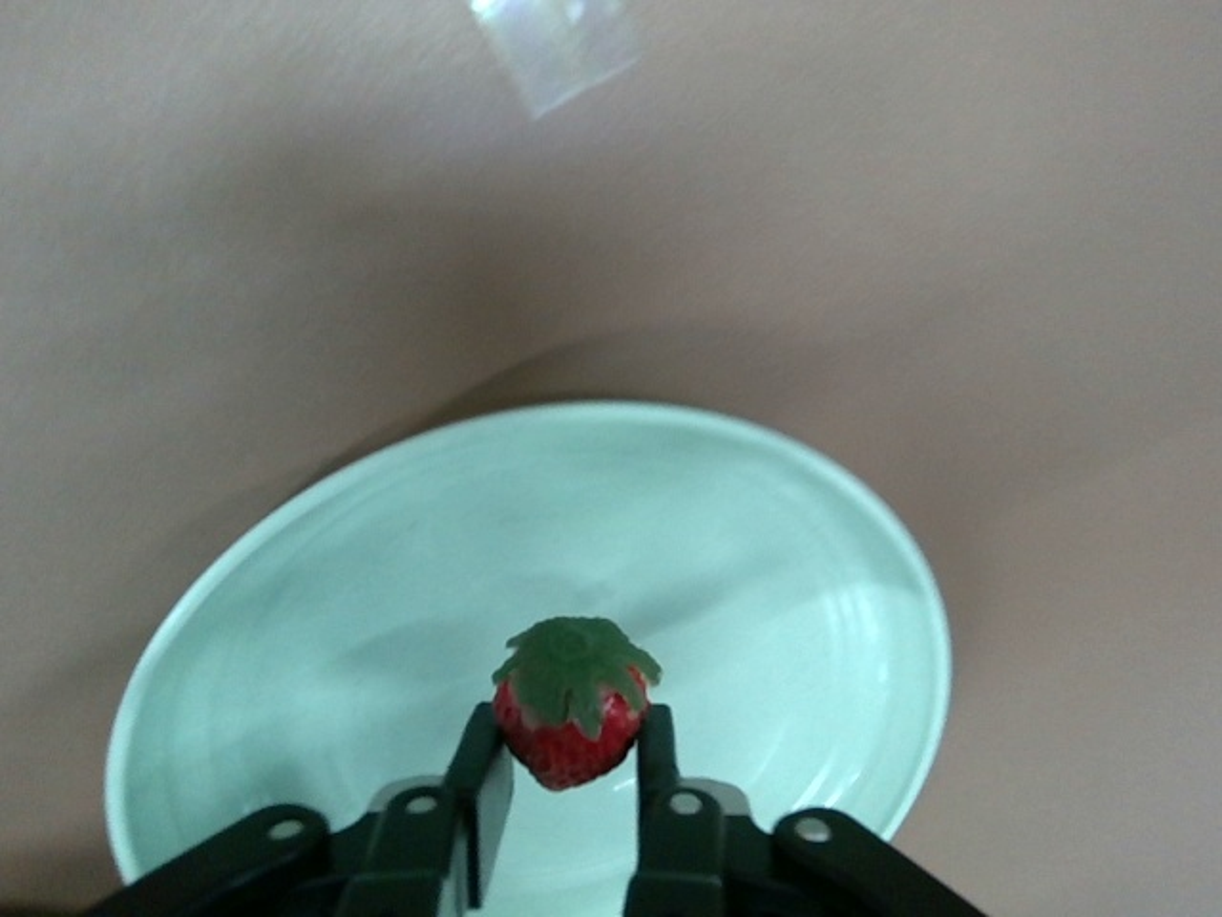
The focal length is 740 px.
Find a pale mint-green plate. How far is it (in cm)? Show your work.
Location: (316, 673)
Edges: (146, 653), (942, 607)
Size in the image = √((942 − 146)² + (653 − 607)²) = 797 px
Real size ≈ 17.4 cm
Distance from the camera = focal length × real size / size in the image = 740 × 17.4 / 797 = 16.2 cm
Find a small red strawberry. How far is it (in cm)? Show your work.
Location: (569, 702)
Edges: (510, 749), (630, 643)
Size in the image = √((630 − 510)² + (749 − 643)²) = 160 px
Real size ≈ 3.3 cm
Distance from the camera = focal length × real size / size in the image = 740 × 3.3 / 160 = 15.3 cm
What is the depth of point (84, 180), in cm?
13.2
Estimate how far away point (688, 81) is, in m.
0.145
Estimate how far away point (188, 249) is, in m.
0.139
